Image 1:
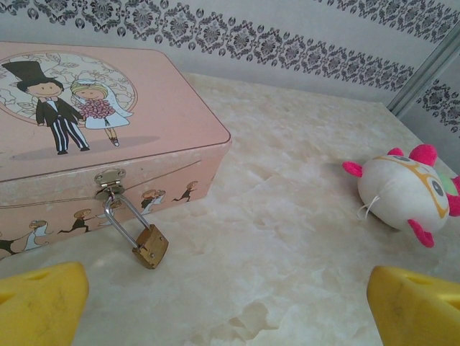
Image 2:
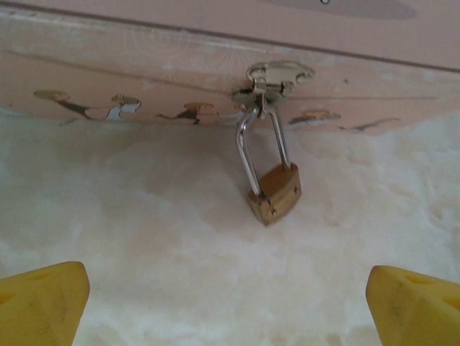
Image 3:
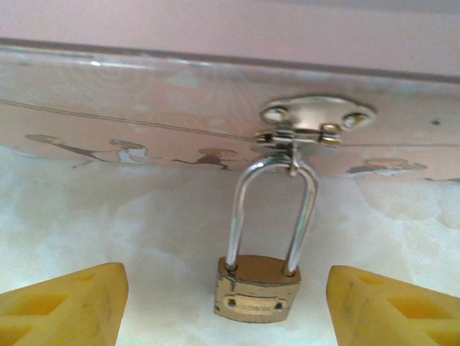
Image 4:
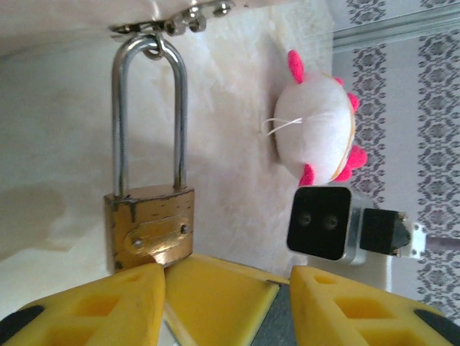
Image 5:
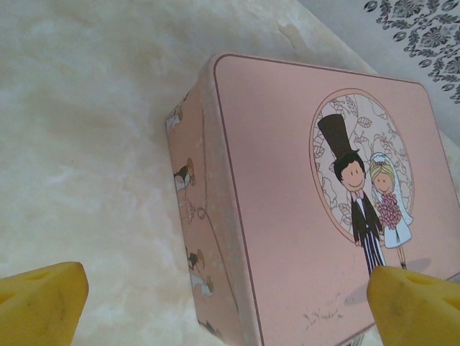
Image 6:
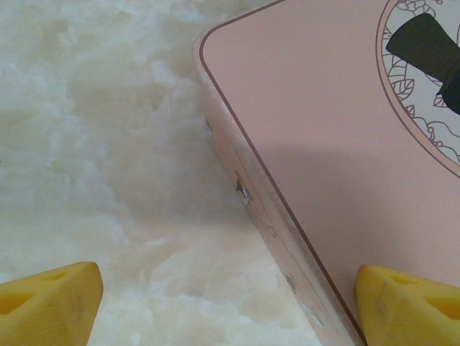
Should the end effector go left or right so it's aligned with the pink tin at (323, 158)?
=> Right.
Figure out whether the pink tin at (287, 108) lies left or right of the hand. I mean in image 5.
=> Right.
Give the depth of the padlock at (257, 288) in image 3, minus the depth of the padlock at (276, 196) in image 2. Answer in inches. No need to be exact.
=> -2 inches.
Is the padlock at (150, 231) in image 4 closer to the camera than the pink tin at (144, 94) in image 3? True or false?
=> False.
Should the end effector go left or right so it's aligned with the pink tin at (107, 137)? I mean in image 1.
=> Left.
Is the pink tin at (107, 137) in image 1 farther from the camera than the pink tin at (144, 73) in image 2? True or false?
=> True.
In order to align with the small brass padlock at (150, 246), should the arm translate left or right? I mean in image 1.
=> Left.
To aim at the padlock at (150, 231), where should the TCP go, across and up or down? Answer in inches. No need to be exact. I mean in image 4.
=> Left 1 inch, up 1 inch.
